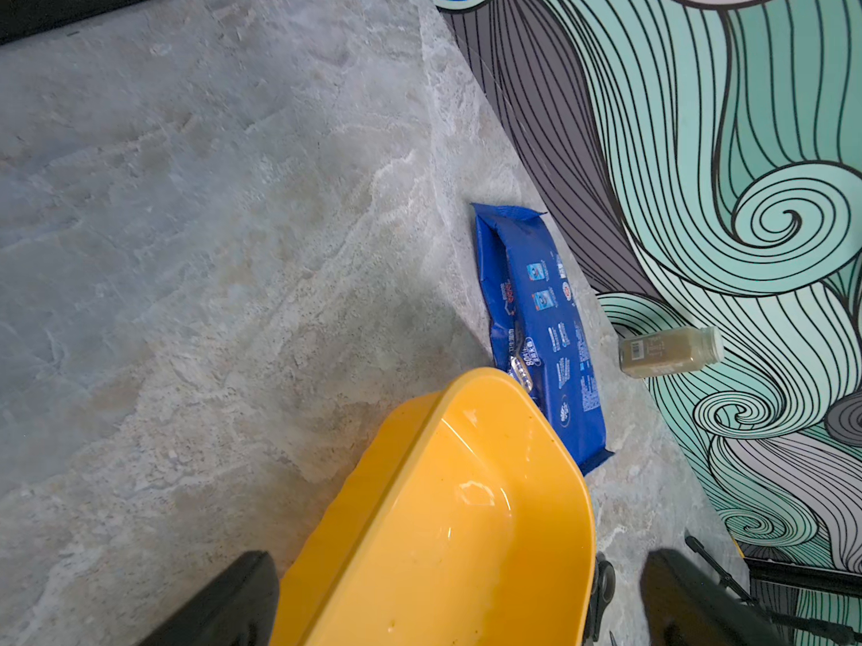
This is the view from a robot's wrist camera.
For the tool tip to get to the scissors at pixel (x=602, y=591), move it 0.136 m right, 0.268 m down and 0.168 m forward.
